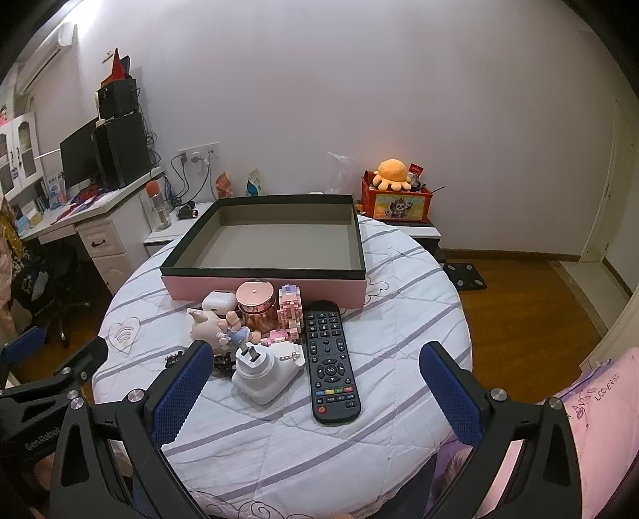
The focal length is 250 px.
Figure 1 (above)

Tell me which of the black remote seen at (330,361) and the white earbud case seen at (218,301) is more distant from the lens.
The white earbud case.
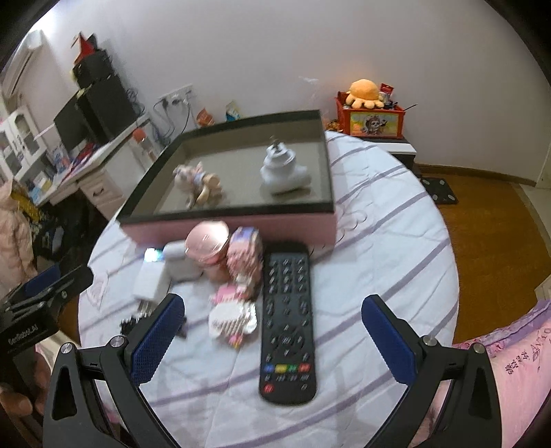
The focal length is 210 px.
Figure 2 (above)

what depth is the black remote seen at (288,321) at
16.7 centimeters.
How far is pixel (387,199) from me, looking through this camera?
23.6 centimeters.
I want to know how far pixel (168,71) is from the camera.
84.6 centimeters.
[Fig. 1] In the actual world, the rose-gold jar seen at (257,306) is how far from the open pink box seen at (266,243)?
19.5 centimeters.
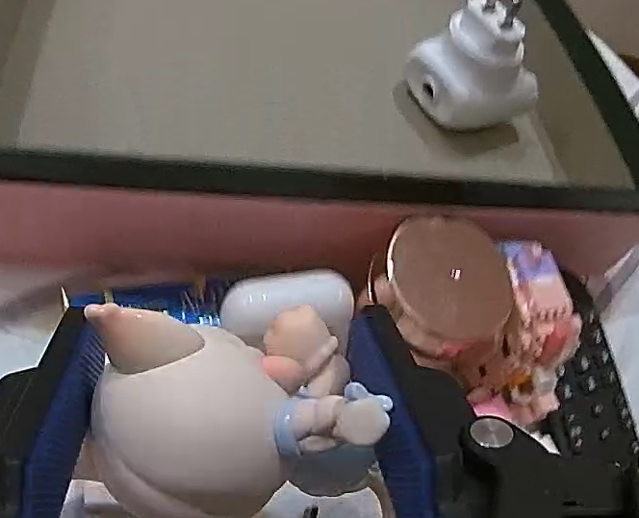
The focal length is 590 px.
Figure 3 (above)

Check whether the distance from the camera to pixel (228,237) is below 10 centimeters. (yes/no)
No.
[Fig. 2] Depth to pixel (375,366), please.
13.3 centimeters.
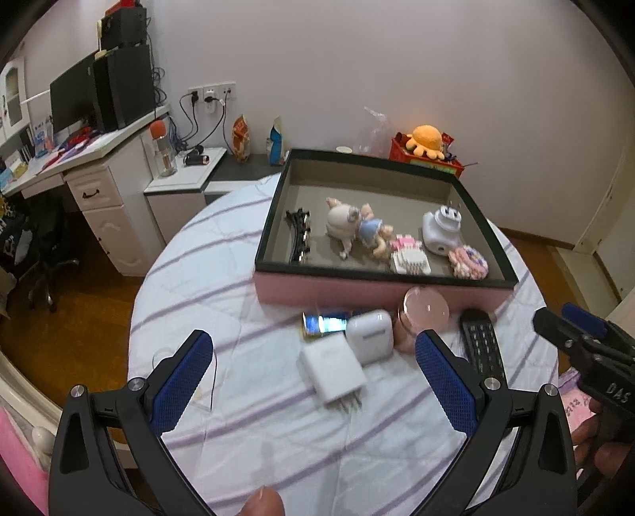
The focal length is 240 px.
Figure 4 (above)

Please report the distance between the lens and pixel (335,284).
21.1 centimeters.
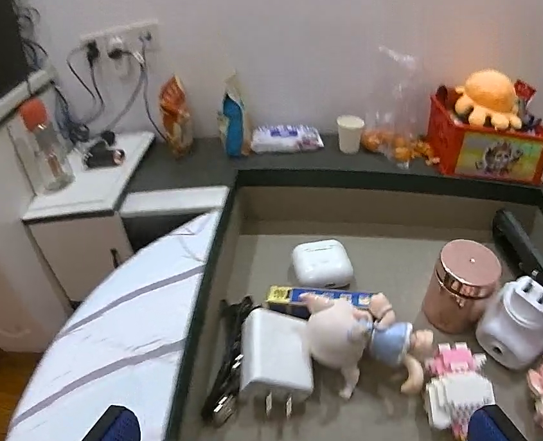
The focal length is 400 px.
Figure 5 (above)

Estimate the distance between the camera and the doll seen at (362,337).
21.8 centimeters.
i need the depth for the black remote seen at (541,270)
25.3 centimeters.
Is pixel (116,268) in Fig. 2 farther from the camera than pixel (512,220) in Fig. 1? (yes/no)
No.
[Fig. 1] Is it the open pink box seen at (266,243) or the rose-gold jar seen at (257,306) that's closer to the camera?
The rose-gold jar.
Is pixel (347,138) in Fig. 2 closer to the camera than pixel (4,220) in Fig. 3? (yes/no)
No.
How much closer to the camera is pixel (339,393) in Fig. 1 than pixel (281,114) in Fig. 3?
4.0 centimeters.
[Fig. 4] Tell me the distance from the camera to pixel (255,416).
16.4 centimeters.
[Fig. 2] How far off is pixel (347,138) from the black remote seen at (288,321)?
32.6 centimeters.
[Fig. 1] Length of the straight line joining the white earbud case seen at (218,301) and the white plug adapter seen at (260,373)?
11.7 centimeters.
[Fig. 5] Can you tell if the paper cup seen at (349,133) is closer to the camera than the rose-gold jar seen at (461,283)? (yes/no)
No.
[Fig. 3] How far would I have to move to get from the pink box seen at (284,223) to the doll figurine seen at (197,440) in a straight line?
9.7 centimeters.
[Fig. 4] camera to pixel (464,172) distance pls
118.9 centimeters.
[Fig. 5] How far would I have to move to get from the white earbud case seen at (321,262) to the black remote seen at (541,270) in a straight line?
17.4 centimeters.
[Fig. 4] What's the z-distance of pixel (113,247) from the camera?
90.1 centimeters.
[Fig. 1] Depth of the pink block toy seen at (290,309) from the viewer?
25.8 centimeters.
